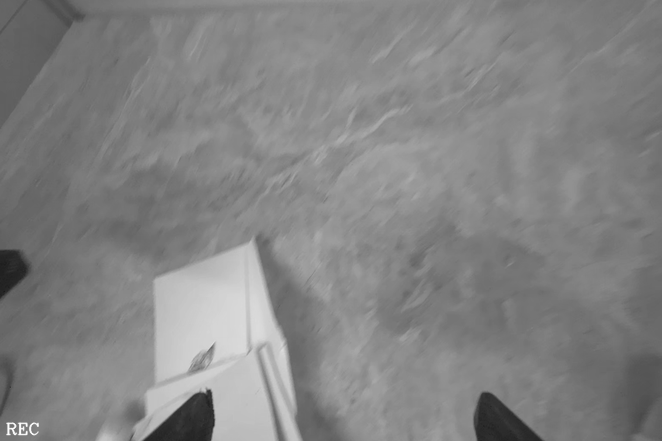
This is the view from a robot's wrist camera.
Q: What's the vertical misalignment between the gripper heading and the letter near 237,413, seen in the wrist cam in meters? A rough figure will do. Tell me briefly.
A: Should be 0.14 meters down.
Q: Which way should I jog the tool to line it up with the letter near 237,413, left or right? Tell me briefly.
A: Left, judging by the image.
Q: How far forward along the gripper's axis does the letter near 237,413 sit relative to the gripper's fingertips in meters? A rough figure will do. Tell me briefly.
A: Close to 0.10 meters.
